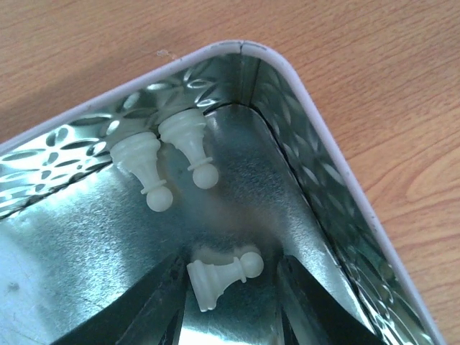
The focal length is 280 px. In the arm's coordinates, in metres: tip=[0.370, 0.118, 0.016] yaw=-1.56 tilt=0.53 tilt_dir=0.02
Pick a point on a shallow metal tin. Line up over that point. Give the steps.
Shallow metal tin: pixel (62, 151)
Where the gripper would land: (234, 265)
Gap right in the image ≈ -0.042 m
Gap up in the image ≈ 0.036 m
Image right, in the arm's axes = (cos(yaw), sin(yaw)) = (cos(-1.56), sin(-1.56)) = (0.011, -1.000)
Image up, in the arm's axes = (-sin(yaw), cos(yaw)) = (1.000, 0.011)
Move = gap right × image right + gap up × image up = -0.042 × (0.011, -1.000) + 0.036 × (1.000, 0.011) = (0.036, 0.042) m
Goal = tip + move = (0.370, 0.118) + (0.036, 0.042) = (0.406, 0.160) m
Distance to move = √(0.036² + 0.042²) = 0.055 m
Already lined up (within 0.02 m)? 0.055 ≥ 0.02, so no
